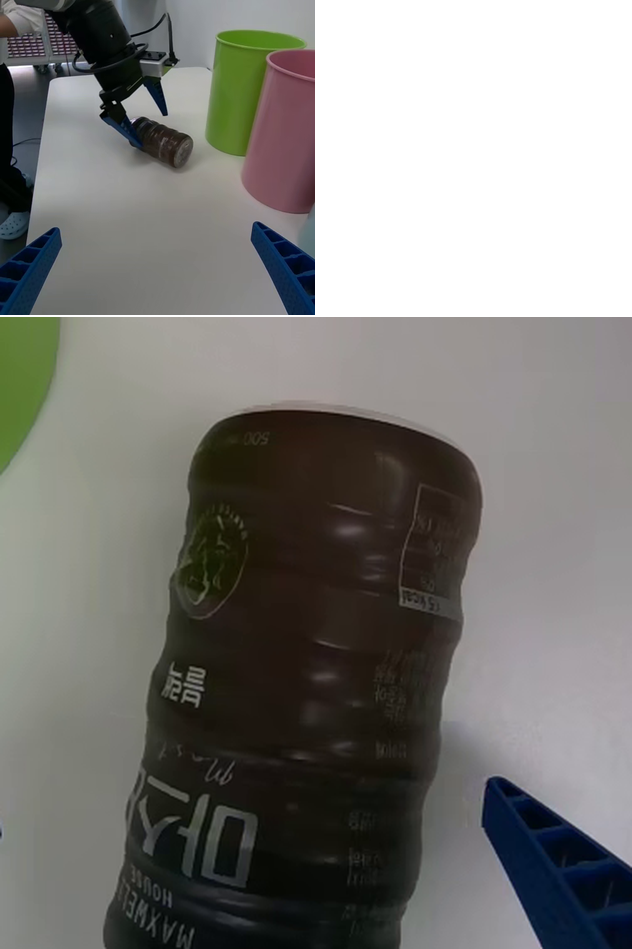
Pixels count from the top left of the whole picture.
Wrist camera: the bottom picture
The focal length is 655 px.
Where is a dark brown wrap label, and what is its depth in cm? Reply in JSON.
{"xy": [301, 763], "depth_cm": 12.4}
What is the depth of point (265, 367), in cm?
19.7
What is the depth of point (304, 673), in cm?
12.4
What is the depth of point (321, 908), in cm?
12.3
